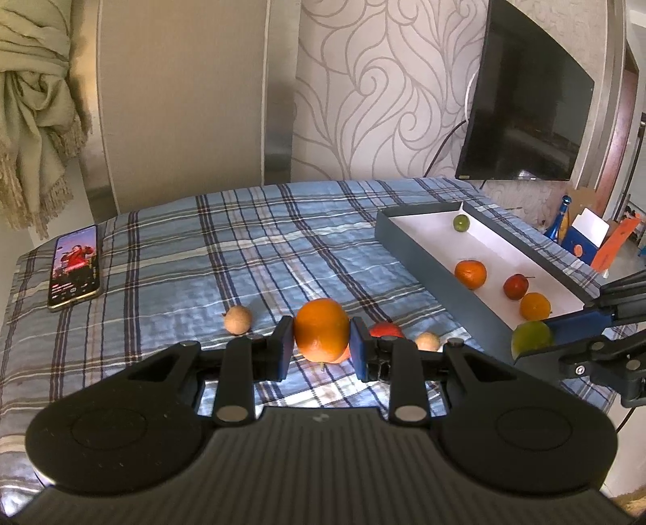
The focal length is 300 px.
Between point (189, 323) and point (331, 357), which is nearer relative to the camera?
point (331, 357)

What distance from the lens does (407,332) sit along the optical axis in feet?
0.888

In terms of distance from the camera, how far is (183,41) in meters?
0.350

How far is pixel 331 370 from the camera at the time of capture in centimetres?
23.2

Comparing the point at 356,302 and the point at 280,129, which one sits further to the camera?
the point at 280,129

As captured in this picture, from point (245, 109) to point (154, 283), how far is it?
33.0 centimetres

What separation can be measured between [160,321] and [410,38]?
0.712m

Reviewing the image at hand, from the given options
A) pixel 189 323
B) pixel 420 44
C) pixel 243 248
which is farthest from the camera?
pixel 420 44

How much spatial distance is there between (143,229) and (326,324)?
0.332 metres

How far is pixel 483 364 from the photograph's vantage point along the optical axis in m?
0.080

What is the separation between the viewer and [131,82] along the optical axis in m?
0.349

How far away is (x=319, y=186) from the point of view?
18.93 inches

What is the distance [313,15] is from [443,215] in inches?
17.34

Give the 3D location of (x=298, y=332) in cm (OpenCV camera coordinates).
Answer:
(-1.2, 3.9, 14.4)

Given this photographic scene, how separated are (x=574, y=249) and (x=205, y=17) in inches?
64.62

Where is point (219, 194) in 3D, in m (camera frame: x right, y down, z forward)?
(-0.150, -0.087, 0.416)

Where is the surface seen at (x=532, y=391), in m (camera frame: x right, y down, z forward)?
(0.053, 0.035, 0.057)

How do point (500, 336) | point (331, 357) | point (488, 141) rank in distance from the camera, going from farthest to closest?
point (488, 141)
point (500, 336)
point (331, 357)

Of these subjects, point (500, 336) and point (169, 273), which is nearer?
point (500, 336)

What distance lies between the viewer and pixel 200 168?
486mm

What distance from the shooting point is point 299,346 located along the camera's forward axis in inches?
5.72

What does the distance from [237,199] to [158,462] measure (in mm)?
408

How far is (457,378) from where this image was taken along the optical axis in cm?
7.5
